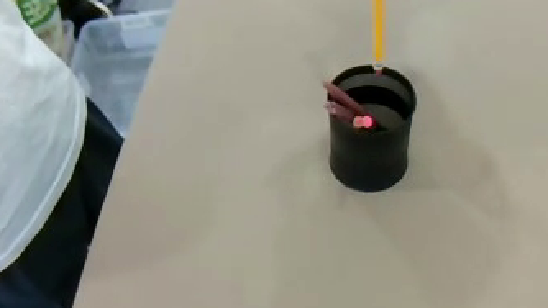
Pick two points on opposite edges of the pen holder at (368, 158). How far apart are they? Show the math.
True size ≈ 11.8 cm
Edge pixels: (365, 191), (376, 72)
Size in pixels = sqrt((376 - 365)^2 + (191 - 72)^2) = 120 px
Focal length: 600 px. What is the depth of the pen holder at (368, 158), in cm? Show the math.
Distance = focal length * true size / size in pixels = 600 * 11.8 / 120 = 59.0 cm
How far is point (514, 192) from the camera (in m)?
0.59
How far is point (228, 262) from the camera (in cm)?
57.4
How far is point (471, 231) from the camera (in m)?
0.57
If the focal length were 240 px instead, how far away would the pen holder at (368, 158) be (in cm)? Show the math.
Distance = focal length * true size / size in pixels = 240 * 11.8 / 120 = 23.6 cm
